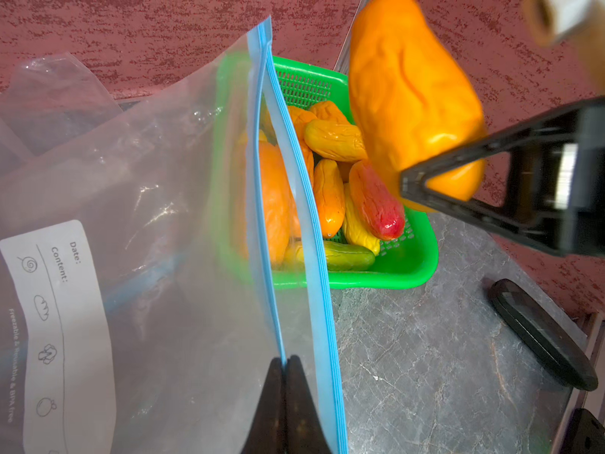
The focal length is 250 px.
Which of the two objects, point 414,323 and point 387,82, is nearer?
point 387,82

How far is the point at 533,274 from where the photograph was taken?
22.01 inches

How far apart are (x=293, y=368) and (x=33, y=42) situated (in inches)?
19.29

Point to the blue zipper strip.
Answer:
(311,235)

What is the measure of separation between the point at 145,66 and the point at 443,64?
45.4cm

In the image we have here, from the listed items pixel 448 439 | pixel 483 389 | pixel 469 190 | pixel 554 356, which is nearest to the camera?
pixel 469 190

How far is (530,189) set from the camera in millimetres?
137

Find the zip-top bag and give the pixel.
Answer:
(161, 188)

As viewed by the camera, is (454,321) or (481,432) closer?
(481,432)

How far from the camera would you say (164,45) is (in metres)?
0.40

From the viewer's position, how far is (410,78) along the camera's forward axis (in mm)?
156

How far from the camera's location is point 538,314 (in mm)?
401

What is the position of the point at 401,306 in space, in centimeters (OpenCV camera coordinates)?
(13.9, 10.7, 37.6)

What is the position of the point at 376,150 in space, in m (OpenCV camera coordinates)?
(0.048, -0.047, 0.172)

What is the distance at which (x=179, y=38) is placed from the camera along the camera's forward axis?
0.41m

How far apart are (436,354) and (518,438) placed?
0.12 metres

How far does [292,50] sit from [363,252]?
47.0cm

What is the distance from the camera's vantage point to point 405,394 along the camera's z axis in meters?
0.31

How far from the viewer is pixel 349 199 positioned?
377 mm
